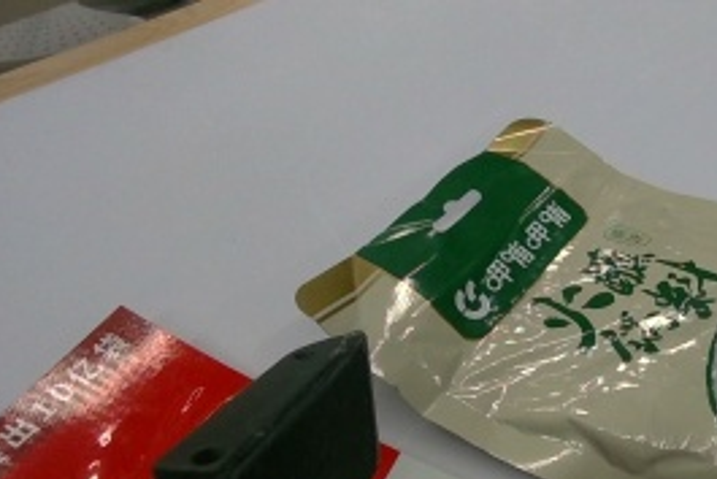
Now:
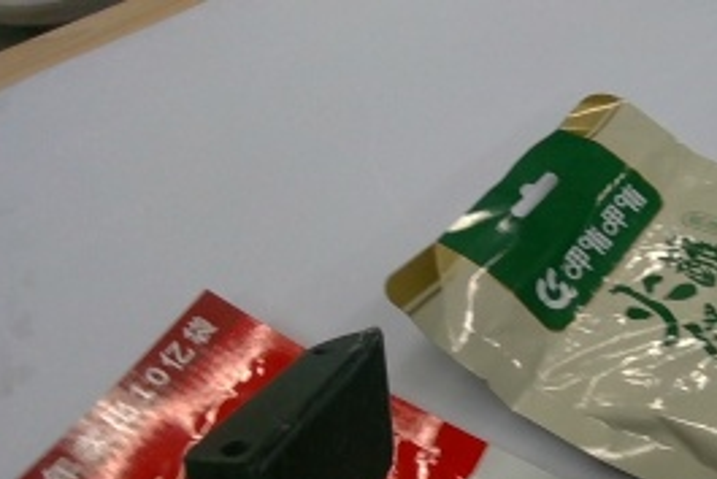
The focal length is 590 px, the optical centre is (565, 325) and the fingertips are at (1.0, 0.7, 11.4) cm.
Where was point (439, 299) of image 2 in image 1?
[353, 309]
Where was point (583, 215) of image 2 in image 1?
[506, 230]
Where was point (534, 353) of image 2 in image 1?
[449, 361]
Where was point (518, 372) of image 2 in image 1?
[431, 379]
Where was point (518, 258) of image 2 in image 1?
[437, 270]
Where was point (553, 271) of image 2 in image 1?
[473, 283]
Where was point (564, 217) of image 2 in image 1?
[486, 232]
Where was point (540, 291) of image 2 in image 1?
[459, 302]
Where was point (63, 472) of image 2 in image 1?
out of view
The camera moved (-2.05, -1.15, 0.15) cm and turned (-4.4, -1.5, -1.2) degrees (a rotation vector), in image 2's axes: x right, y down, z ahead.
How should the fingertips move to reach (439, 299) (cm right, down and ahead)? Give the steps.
Same point in image 1: (353, 309)
Lens distortion: small
With the camera's turn undone = (353, 309) rotated by (4.4, 1.5, 1.2) degrees = (370, 260)
Disparity in x = 370 − 439 = -69 px
Pixels from centre = 370 − 565 = -195 px
Depth = (focal length × move right − pixels from centre × move ahead) ÷ disparity = (590 × (-2.05) − (-195) × 0.15) ÷ (-69) = (-1209.5 − (-29.25)) ÷ (-69) = -1180.25 ÷ (-69) = 17.1 cm
Right of the camera = (x − centre x) × depth ÷ focal length = (439 − 565) × 17.1 ÷ 590 = -3.7 cm
Down from the camera = (y − centre y) × depth ÷ focal length = (299 − 325) × 17.1 ÷ 590 = -0.8 cm
From the fingertips = (right, down, depth) − fingertips = (-3.7, -0.8, 17.1) − (1.0, 0.7, 11.4) = (-4.7, -1.5, 5.7) cm
Between the fingers? no
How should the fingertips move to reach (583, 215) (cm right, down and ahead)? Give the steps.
Same point in image 1: (506, 230)
Lens distortion: small
With the camera's turn undone = (506, 230) rotated by (4.4, 1.5, 1.2) degrees = (523, 182)
Disparity in x = 523 − 583 = -60 px
Pixels from centre = 523 − 565 = -42 px
Depth = (focal length × move right − pixels from centre × move ahead) ÷ disparity = (590 × (-2.05) − (-42) × 0.15) ÷ (-60) = (-1209.5 − (-6.3)) ÷ (-60) = -1203.2 ÷ (-60) = 20.1 cm
Right of the camera = (x − centre x) × depth ÷ focal length = (583 − 565) × 20.1 ÷ 590 = 0.6 cm
Down from the camera = (y − centre y) × depth ÷ focal length = (215 − 325) × 20.1 ÷ 590 = -3.7 cm
From the fingertips = (right, down, depth) − fingertips = (0.6, -3.7, 20.1) − (1.0, 0.7, 11.4) = (-0.4, -4.4, 8.7) cm
Between the fingers? no
